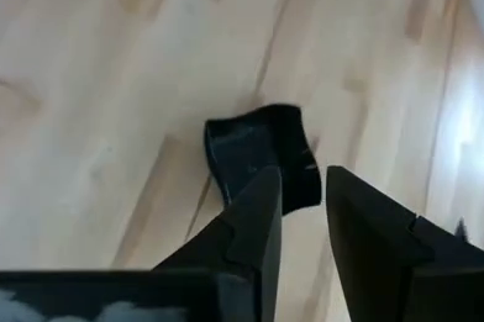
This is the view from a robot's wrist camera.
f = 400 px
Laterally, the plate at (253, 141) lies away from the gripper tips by 1.0 in to the left.
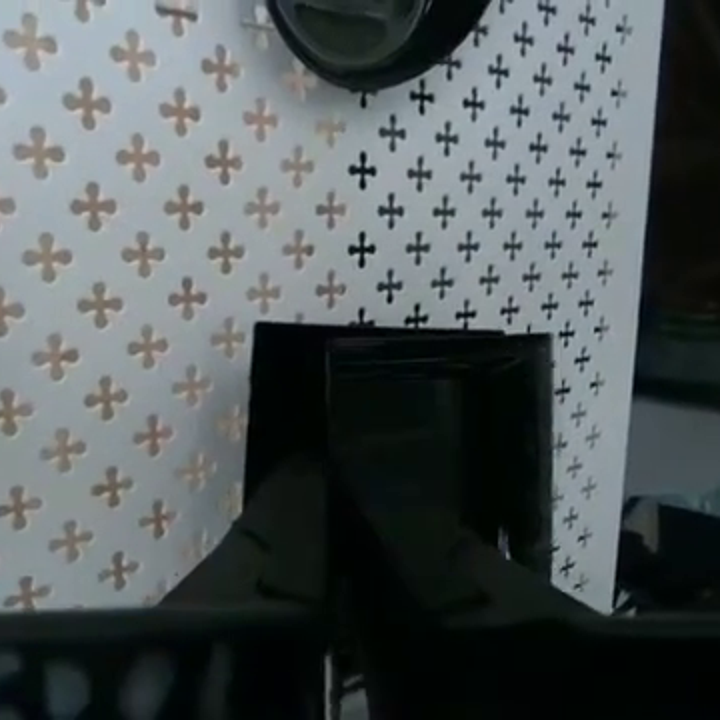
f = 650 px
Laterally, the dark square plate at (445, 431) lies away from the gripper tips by 0.9 in to the right.
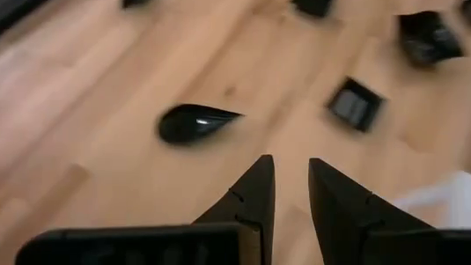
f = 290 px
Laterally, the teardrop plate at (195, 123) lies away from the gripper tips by 3.7 in to the left.
